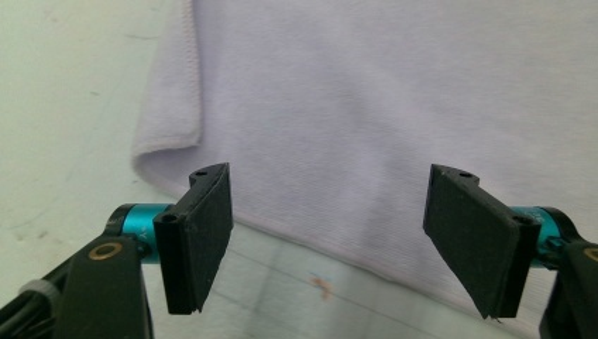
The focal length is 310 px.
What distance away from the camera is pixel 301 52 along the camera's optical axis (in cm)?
16.8

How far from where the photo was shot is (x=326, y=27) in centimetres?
17.0

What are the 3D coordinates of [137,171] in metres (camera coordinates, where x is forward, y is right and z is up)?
(0.164, -0.087, -0.001)

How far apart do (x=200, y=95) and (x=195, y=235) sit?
118mm

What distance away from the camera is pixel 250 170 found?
15.5 cm

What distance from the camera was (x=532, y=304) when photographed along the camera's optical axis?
121 millimetres

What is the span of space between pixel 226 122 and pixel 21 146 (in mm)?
126

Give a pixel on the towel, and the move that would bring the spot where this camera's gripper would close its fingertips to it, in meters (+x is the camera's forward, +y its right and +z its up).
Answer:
[394,112], offset (0.039, 0.038, 0.036)

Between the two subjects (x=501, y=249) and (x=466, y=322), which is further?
(x=466, y=322)

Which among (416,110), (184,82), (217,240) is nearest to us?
(217,240)

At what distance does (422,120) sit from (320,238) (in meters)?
0.07

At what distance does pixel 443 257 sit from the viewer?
0.09 meters

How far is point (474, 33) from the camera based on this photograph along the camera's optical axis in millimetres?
158

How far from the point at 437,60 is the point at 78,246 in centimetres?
21.0

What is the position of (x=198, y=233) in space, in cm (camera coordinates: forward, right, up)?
(7.5, -2.5, -1.6)

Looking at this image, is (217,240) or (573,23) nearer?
(217,240)

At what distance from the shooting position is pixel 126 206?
8.4 centimetres

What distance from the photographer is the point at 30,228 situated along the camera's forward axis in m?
0.17
